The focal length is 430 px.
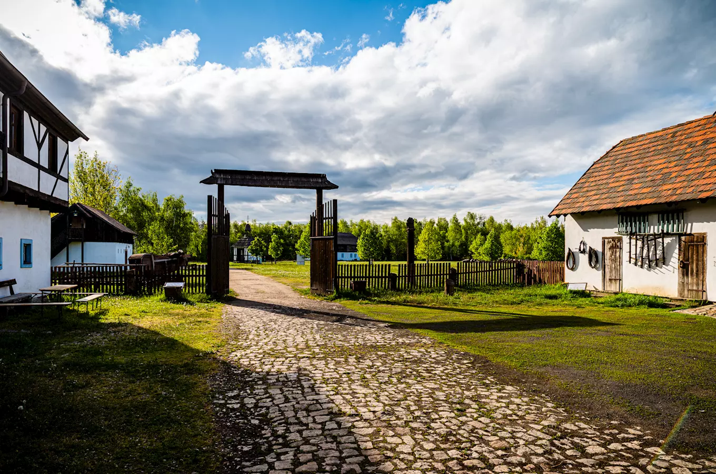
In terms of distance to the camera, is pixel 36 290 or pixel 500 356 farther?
pixel 36 290

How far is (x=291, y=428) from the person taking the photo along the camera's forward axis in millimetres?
4547

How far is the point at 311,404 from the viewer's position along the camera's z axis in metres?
5.21

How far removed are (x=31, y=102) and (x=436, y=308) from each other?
1452cm

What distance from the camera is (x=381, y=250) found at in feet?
240

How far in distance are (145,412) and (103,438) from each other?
2.21 feet

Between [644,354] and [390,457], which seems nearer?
[390,457]

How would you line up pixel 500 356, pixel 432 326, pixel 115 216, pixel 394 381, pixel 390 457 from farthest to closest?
pixel 115 216
pixel 432 326
pixel 500 356
pixel 394 381
pixel 390 457

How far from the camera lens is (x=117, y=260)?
40.1 m

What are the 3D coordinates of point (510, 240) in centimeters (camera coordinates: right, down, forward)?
(2545, 66, 7194)

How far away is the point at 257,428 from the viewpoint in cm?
457

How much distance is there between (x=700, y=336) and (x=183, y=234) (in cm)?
5939

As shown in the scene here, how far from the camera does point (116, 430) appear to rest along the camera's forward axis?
4.42 m

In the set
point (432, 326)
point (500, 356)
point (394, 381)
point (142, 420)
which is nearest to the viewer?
point (142, 420)

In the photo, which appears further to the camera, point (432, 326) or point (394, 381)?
point (432, 326)

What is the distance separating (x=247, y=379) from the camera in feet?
20.4

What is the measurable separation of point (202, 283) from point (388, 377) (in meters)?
13.4

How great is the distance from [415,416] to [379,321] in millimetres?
6759

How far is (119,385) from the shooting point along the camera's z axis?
581 cm

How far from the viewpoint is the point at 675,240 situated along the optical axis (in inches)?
600

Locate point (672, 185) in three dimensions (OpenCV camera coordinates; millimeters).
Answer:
(11311, -1849, 15516)

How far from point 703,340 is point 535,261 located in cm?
1374

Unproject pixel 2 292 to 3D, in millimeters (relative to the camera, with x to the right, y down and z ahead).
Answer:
(-10642, 1662, 12891)
